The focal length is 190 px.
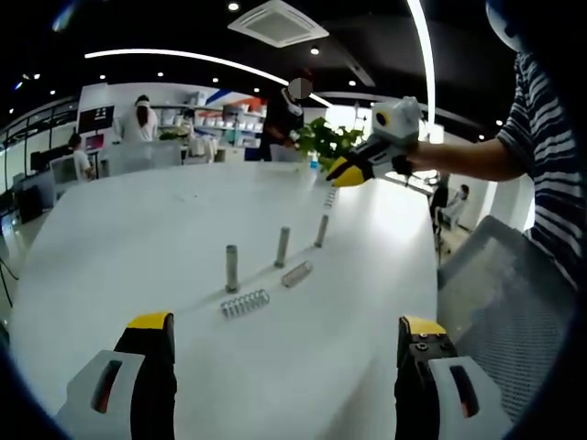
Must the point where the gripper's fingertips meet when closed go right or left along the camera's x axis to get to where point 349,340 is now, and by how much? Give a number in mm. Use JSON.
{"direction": "right", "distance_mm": 57}

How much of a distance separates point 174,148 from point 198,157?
1.761 metres

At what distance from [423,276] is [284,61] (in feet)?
15.811

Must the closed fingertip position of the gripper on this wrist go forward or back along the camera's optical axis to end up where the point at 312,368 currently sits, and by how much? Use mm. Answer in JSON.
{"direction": "forward", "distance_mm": 20}

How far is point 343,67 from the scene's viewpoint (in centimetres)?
307.2

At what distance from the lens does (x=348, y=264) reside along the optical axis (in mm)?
302

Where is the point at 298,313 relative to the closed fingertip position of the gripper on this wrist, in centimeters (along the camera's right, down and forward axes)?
(0.5, 3.5, 8.1)

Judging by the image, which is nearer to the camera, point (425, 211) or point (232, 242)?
point (232, 242)

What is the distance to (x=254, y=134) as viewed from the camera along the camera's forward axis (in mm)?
4512

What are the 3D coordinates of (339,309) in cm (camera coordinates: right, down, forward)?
(5.7, 9.6, 20.9)

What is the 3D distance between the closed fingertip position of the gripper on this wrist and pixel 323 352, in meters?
0.075

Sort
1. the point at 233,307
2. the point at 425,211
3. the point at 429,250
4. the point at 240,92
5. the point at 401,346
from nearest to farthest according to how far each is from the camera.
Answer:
the point at 401,346, the point at 233,307, the point at 429,250, the point at 425,211, the point at 240,92

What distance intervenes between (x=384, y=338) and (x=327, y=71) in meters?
5.045

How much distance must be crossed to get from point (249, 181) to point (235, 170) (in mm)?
245

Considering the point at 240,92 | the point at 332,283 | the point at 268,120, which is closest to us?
the point at 332,283

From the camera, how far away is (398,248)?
380 millimetres

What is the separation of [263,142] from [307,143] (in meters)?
0.742

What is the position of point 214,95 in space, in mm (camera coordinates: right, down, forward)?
(-2009, -3448, 3939)

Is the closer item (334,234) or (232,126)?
(334,234)

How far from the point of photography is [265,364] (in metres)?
0.135

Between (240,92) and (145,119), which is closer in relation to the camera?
(145,119)

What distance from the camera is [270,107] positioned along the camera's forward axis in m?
1.382

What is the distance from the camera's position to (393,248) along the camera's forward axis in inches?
14.90

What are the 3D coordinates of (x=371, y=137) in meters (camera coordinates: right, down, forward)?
(0.143, -0.158, 0.296)

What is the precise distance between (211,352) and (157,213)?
0.351 m

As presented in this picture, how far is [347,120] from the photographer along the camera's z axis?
4861mm

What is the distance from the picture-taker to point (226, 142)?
3958mm
